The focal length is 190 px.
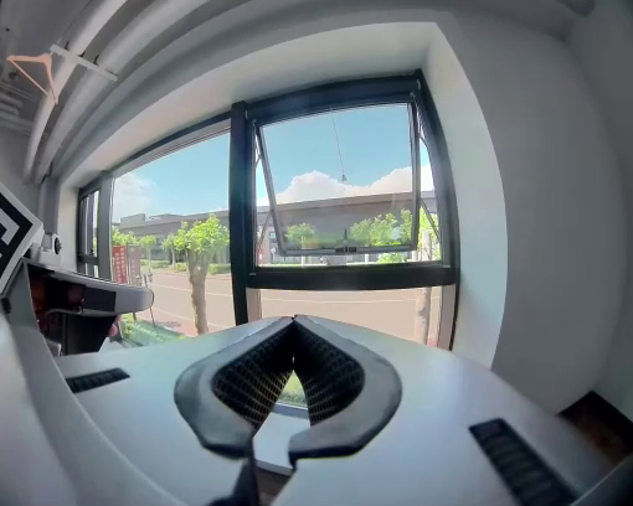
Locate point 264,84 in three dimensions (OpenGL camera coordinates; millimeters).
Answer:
(-223, 770, -638)

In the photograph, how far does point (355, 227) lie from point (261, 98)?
85.6cm

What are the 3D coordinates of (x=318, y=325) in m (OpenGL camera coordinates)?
(0.001, -0.041, -0.104)

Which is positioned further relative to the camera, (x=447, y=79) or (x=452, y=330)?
(x=452, y=330)

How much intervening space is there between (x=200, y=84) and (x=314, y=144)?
631mm

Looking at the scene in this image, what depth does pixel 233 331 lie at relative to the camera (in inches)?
3.60

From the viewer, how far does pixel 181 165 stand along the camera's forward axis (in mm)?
957

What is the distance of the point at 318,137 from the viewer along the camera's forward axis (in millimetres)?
847

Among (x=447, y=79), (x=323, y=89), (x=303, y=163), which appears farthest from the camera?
(x=303, y=163)

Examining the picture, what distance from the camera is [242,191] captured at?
0.766 m

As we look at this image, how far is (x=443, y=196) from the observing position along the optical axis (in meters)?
0.650

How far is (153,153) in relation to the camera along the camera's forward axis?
0.942m

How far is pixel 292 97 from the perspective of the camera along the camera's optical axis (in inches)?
27.60

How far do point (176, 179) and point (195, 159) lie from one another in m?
0.205

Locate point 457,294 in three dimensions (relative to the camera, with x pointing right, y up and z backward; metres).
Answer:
(0.553, -0.176, -0.664)

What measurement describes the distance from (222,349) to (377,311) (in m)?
0.886

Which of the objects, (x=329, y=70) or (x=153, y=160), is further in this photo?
(x=153, y=160)

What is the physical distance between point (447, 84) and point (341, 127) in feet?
1.676

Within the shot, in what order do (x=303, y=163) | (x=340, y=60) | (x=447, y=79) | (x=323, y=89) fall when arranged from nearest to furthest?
1. (x=447, y=79)
2. (x=340, y=60)
3. (x=323, y=89)
4. (x=303, y=163)

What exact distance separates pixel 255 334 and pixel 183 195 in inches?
50.04

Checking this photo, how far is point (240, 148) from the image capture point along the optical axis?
747mm

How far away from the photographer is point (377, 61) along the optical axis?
54.1 centimetres
